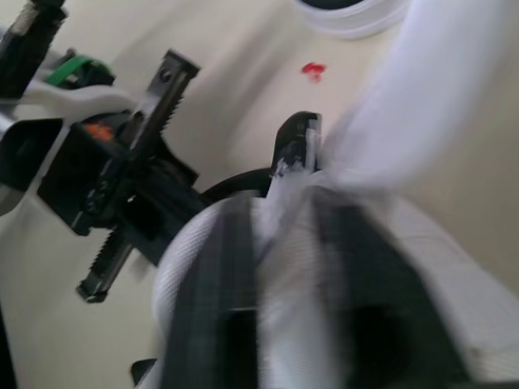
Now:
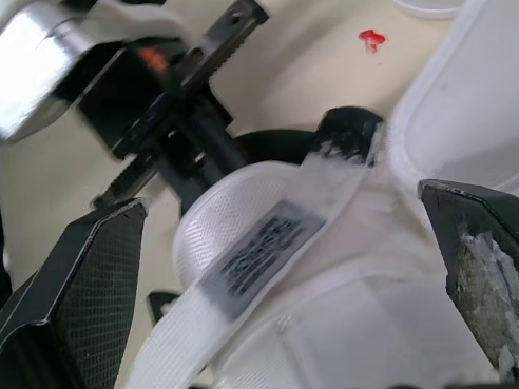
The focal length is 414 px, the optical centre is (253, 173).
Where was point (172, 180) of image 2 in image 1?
[140, 244]
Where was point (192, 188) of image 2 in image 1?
[159, 246]
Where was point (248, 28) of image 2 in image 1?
[182, 84]
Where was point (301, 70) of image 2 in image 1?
[256, 115]
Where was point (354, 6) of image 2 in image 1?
[292, 47]
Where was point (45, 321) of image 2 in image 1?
on the gripper
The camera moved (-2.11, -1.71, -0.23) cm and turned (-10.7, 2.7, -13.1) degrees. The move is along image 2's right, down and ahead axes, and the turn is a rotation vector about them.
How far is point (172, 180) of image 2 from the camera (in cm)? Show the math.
In image 1: (140, 244)
Lens distortion: small
Without the rotation = (140, 244) rotated by (10.7, -2.7, 13.1) degrees = (115, 137)
Shift in x = 115 - 172 = -57 px
Pixels from centre = 115 - 253 = -138 px
Depth = (focal length * move right - pixels from centre * move ahead) / shift = (414 * (-2.11) - (-138) * (-0.23)) / (-57) = (-873.54 - 31.74) / (-57) = -905.28 / (-57) = 15.9 cm
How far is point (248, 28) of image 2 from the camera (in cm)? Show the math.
In image 1: (182, 84)
Lens distortion: small
Without the rotation = (182, 84) rotated by (10.7, -2.7, 13.1) degrees = (190, -19)
Shift in x = 190 - 248 = -58 px
Pixels from centre = 190 - 253 = -63 px
Depth = (focal length * move right - pixels from centre * move ahead) / shift = (414 * (-2.11) - (-63) * (-0.23)) / (-58) = (-873.54 - 14.49) / (-58) = -888.03 / (-58) = 15.3 cm
